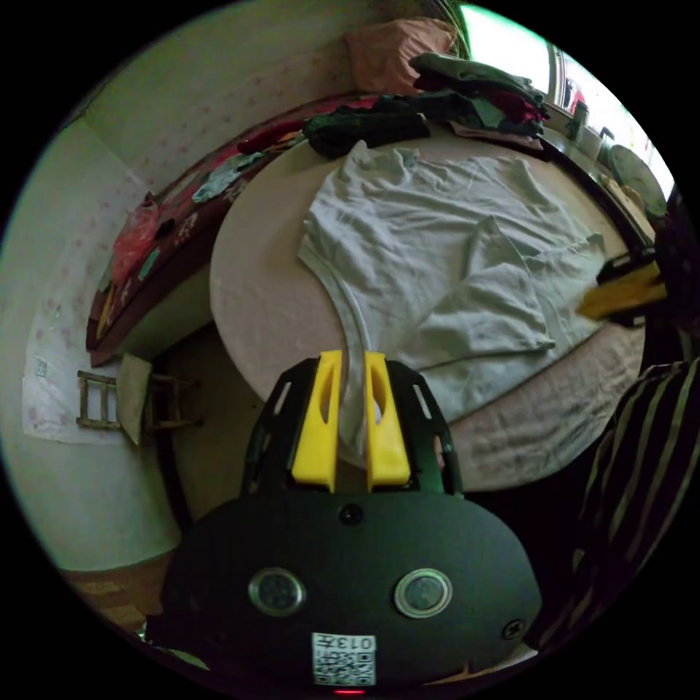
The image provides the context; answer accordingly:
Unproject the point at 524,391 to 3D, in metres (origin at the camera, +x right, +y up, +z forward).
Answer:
(0.186, -0.039, 0.174)

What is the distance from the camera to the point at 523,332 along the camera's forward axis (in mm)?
179

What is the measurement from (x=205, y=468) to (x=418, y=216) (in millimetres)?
1614

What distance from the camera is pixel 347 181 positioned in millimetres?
288

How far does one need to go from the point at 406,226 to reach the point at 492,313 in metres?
0.166

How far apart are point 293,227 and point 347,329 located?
21.6 cm

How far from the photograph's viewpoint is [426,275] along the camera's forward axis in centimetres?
22.5

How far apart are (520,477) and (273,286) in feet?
1.283

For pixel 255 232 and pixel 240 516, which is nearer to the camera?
pixel 240 516

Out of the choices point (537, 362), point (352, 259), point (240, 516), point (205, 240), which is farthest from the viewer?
point (205, 240)

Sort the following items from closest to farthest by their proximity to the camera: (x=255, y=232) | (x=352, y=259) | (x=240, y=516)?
(x=240, y=516), (x=352, y=259), (x=255, y=232)

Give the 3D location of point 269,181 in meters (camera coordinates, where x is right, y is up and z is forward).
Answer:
(-0.207, 0.428, 0.372)

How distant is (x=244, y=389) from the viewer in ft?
3.470

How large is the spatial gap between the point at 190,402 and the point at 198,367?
10.04 inches

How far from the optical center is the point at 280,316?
253 mm

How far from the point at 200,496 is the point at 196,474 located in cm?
16.9

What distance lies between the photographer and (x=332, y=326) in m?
0.234

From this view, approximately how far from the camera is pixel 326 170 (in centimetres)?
33.3

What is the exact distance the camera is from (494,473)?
0.532ft

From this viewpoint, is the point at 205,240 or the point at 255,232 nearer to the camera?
the point at 255,232

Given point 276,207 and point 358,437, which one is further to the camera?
point 276,207

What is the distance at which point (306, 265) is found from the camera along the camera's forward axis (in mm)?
265

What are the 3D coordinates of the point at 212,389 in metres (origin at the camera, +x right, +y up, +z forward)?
(-0.892, -0.217, 1.114)
